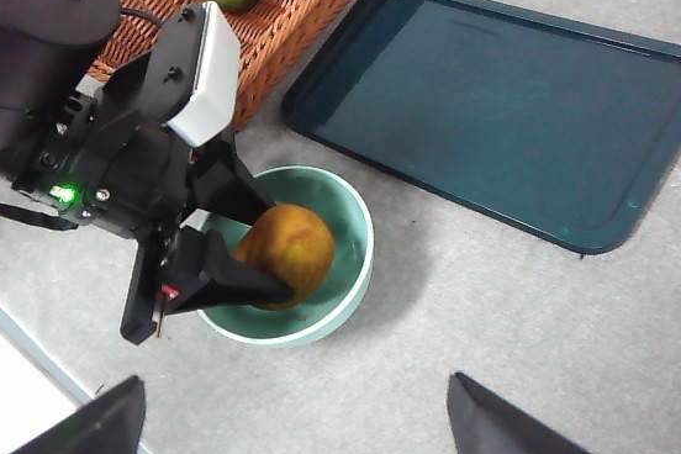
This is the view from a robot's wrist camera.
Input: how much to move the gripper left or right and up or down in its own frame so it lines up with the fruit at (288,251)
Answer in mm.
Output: left: 5 millimetres, then down: 37 millimetres
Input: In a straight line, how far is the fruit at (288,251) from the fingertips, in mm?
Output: 193 millimetres
